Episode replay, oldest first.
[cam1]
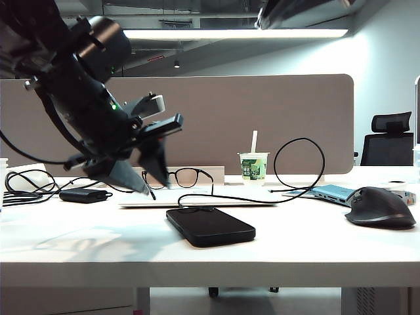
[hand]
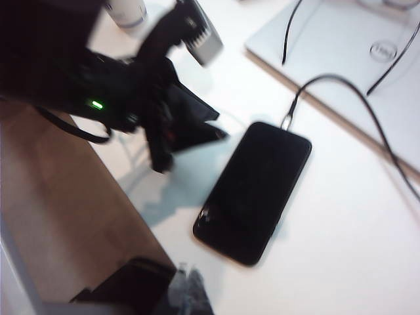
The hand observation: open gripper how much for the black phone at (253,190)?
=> 8.2 centimetres.
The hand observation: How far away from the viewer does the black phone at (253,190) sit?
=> 34.1 centimetres.
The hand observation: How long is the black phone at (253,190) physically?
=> 16.1 centimetres.
